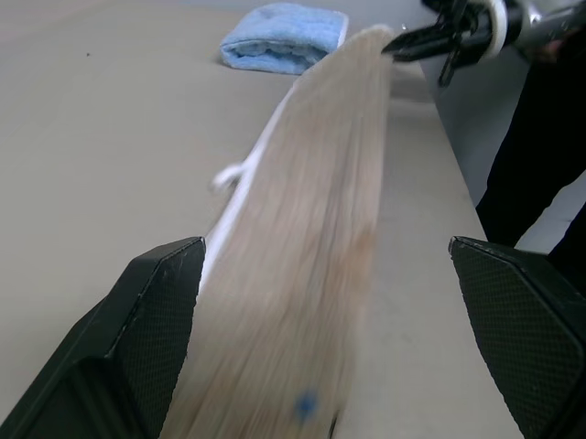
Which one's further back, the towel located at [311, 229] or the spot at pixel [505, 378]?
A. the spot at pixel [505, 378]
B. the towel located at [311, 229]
B. the towel located at [311, 229]
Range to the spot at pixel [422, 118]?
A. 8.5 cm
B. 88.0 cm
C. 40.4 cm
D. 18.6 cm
C. 40.4 cm
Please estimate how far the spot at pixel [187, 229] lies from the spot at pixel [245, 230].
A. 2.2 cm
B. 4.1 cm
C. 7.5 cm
B. 4.1 cm
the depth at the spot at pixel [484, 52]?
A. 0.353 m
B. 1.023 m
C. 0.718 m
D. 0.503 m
A. 0.353 m
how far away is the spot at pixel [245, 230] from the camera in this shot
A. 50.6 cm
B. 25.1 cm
B. 25.1 cm
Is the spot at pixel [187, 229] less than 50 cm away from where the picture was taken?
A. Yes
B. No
A. Yes
